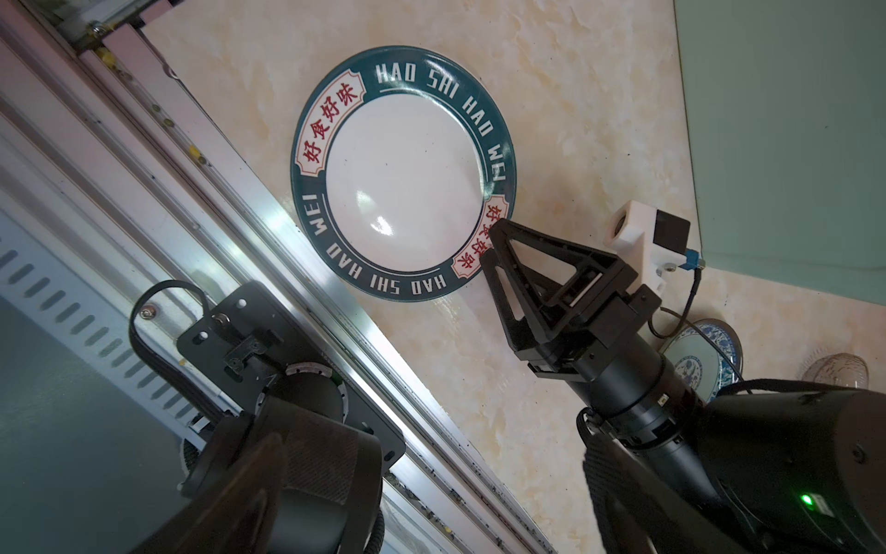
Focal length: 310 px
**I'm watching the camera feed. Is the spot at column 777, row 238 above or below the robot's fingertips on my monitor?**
Above.

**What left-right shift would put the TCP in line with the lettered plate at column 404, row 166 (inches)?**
Left: 0.9 inches.

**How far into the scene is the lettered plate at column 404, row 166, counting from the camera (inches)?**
10.2 inches.

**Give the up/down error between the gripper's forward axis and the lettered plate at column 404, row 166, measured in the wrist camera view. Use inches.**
Up: 1.8 inches.

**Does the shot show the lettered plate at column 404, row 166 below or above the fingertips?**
Above.

